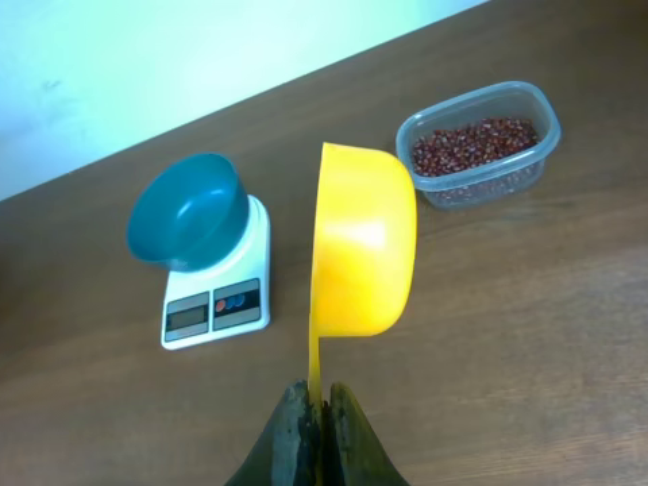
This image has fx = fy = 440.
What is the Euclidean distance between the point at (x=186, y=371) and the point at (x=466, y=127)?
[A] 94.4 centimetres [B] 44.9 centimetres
[B] 44.9 centimetres

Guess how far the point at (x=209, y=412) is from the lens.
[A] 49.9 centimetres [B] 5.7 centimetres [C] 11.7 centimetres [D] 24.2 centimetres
[A] 49.9 centimetres

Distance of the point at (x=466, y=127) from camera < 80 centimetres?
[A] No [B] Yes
[B] Yes

